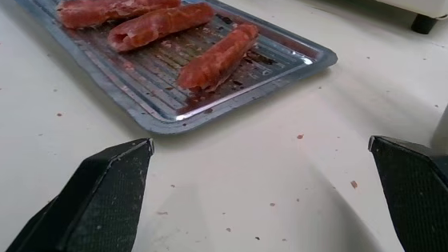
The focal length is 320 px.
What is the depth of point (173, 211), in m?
0.108
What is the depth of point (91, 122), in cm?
14.1
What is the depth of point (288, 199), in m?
0.118
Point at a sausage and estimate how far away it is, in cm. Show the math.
Location: (138, 32)
Edge pixels: (155, 10), (164, 36)
Apparent span = √((164 - 155)² + (36 - 10)²) = 28 px
Physical span ≈ 1.8 cm
Depth = focal length · physical span / apparent span = 320 · 1.8 / 28 = 20.6 cm
